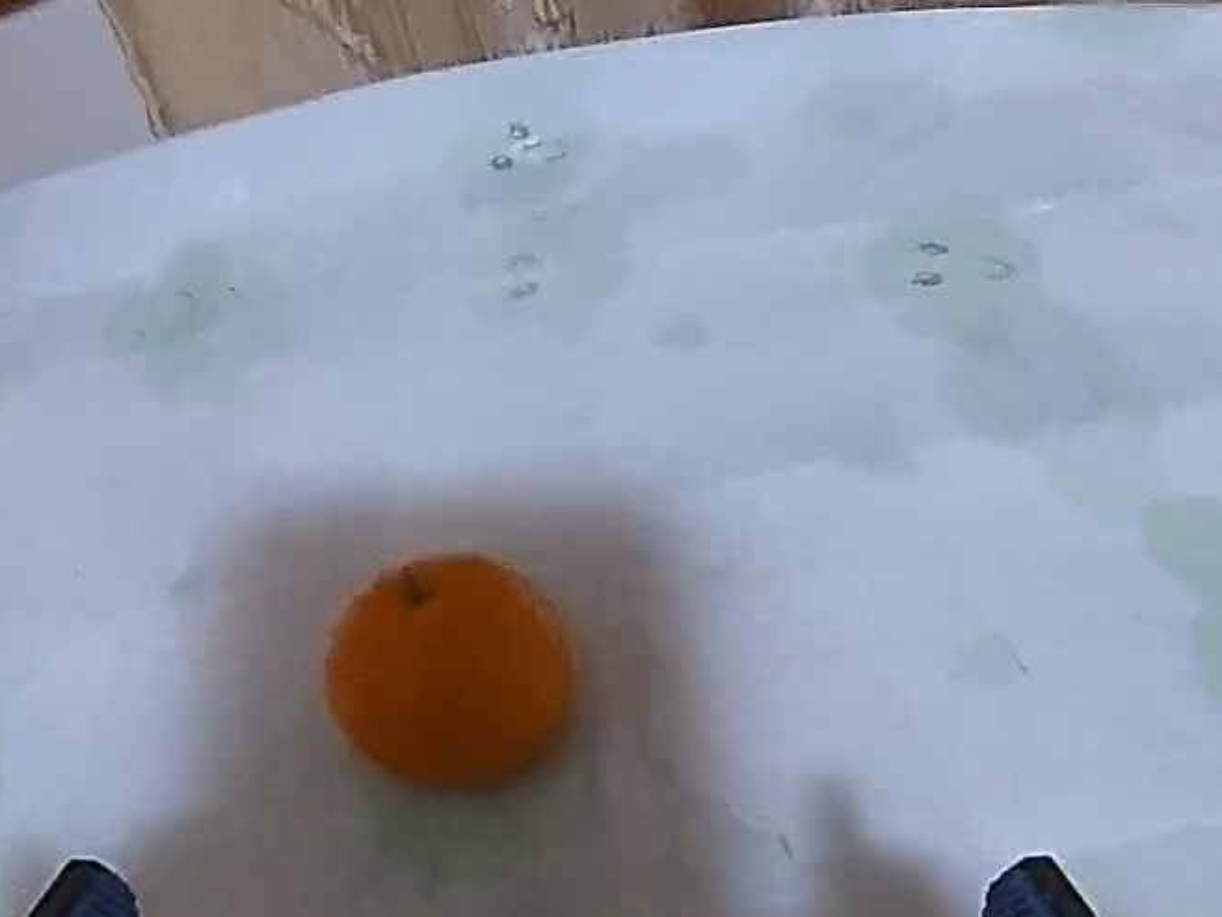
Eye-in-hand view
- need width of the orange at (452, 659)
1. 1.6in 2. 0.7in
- 1
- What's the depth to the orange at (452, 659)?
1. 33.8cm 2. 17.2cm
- 2
